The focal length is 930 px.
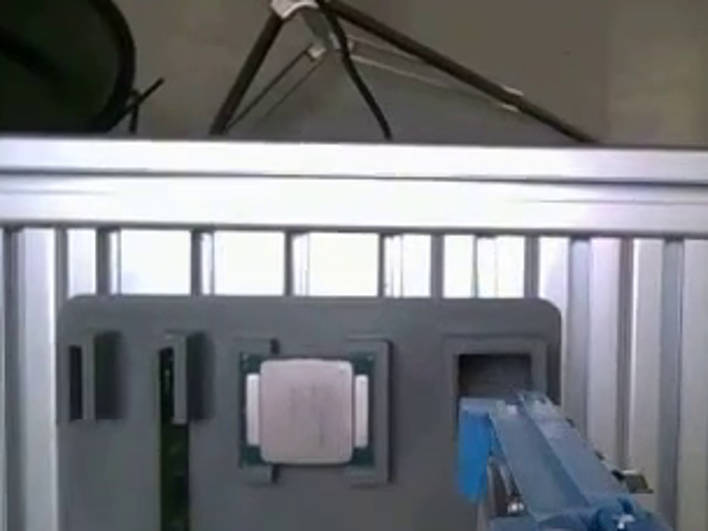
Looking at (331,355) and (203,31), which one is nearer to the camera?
(331,355)

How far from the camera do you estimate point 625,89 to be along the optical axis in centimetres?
120.4

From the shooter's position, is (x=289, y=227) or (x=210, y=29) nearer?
(x=289, y=227)

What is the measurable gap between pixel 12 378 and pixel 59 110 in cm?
84.2

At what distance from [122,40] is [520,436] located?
1103mm

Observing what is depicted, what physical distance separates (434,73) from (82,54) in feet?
1.420

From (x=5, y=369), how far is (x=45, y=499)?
0.187 ft

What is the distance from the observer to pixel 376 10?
4.070 feet

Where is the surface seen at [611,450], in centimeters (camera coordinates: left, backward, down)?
(-10.9, -38.0, 7.9)

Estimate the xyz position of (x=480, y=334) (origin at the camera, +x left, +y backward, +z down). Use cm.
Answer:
(-5.3, -38.0, 2.9)

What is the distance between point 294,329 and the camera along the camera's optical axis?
391mm

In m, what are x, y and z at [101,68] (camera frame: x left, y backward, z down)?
(0.304, -1.194, -0.239)

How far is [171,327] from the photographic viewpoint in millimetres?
395

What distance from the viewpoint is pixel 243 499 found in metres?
0.384

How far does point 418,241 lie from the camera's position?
39.8 centimetres

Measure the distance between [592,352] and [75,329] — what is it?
0.216m

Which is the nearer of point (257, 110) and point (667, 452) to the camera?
point (667, 452)

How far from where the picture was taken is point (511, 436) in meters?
0.199

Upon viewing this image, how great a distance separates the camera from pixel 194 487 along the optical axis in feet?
1.260

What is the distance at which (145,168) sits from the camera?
0.411 metres

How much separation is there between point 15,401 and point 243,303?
104 mm
